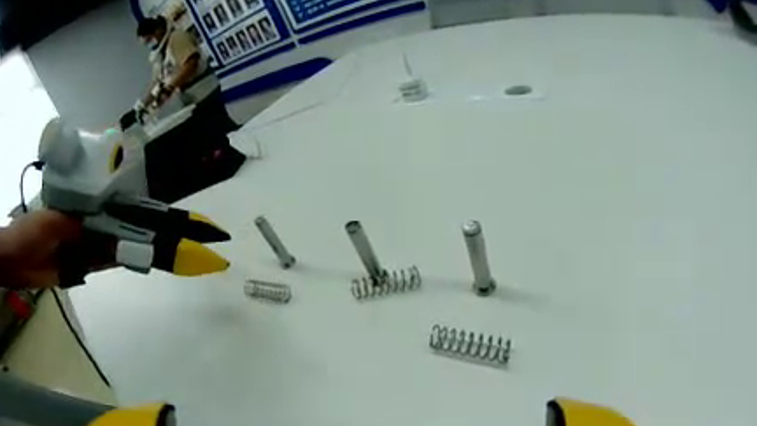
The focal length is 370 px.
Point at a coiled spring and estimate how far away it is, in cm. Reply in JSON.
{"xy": [400, 281], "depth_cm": 28.3}
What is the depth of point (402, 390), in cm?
21.2
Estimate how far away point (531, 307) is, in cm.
21.9
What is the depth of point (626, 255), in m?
0.213
